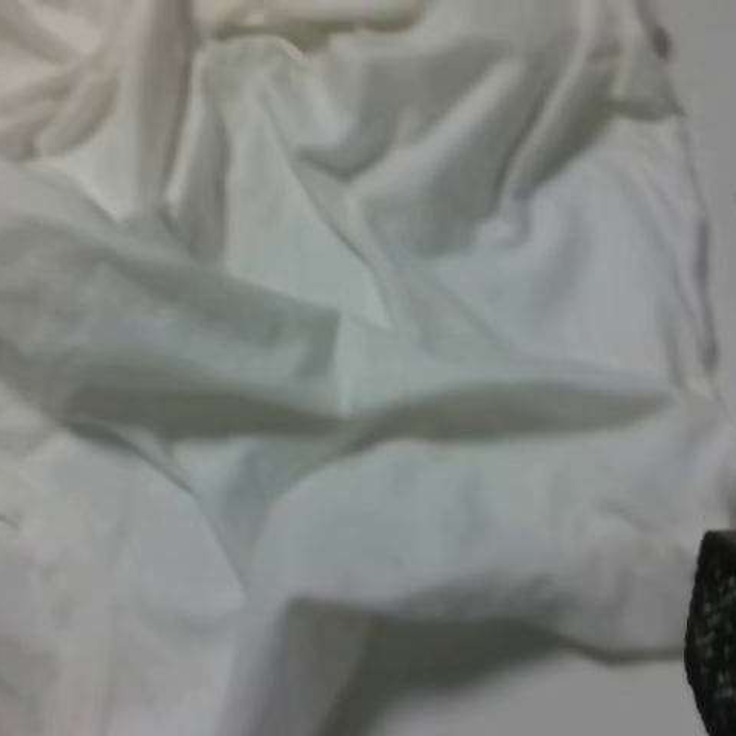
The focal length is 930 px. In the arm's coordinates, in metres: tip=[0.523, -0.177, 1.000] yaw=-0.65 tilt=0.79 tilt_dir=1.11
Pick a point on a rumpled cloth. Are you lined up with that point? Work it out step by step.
Rumpled cloth: at (328, 351)
Where the gripper would land, going straight down: (428, 694)
Error right in the image ≈ -0.029 m
Error up in the image ≈ 0.126 m
Image right, in the arm's axes = (cos(yaw), sin(yaw)) = (cos(-0.65), sin(-0.65)) = (0.796, -0.605)
Image up, in the arm's axes = (-sin(yaw), cos(yaw)) = (0.605, 0.796)
Move = error right · image right + error up · image up = -0.029 · (0.796, -0.605) + 0.126 · (0.605, 0.796) = (0.053, 0.118) m
New position = tip + move = (0.523, -0.177) + (0.053, 0.118) = (0.576, -0.059) m
Distance to move = √(0.053² + 0.118²) = 0.129 m
Lined up (within 0.02 m)? 0.129 ≥ 0.02, so no
